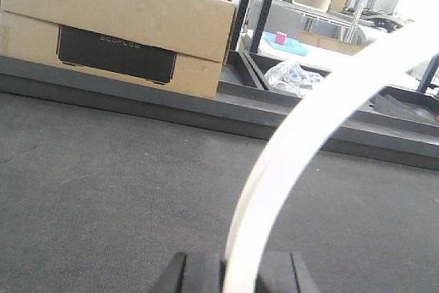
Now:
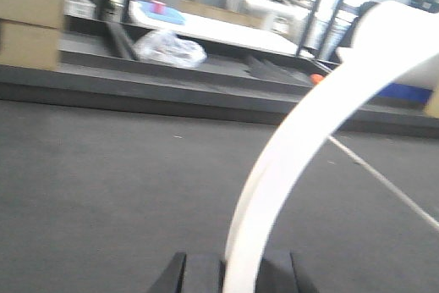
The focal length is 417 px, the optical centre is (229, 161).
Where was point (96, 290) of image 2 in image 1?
hidden
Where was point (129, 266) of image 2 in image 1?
hidden
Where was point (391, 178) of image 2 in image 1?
out of view
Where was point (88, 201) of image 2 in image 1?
[216, 212]
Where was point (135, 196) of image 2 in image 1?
hidden
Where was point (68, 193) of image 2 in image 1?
[200, 202]
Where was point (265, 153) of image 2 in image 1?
moved
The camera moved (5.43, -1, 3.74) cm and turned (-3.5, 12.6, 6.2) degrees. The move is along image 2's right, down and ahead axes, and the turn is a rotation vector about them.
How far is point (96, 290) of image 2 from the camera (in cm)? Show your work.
Match in image 1: hidden, so can't triangulate
Depth by eye: about 52.7 cm
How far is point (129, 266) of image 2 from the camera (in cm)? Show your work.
Match in image 1: hidden, so can't triangulate
Depth by eye: about 57.9 cm
